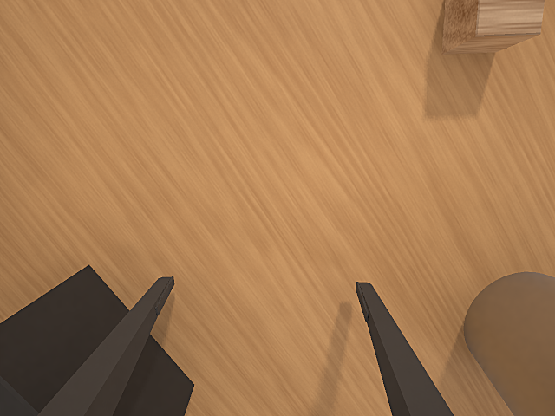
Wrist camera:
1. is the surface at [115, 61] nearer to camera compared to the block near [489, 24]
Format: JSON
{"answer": false}
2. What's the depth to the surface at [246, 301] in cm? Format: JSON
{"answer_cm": 15.9}
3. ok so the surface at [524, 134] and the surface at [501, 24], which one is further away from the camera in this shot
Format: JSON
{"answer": "surface at [524, 134]"}
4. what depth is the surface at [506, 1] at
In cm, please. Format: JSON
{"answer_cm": 11.0}
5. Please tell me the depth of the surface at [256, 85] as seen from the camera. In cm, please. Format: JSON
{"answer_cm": 13.7}
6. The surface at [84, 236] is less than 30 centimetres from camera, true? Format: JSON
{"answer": true}
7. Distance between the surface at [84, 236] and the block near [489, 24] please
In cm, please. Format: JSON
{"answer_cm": 19.2}
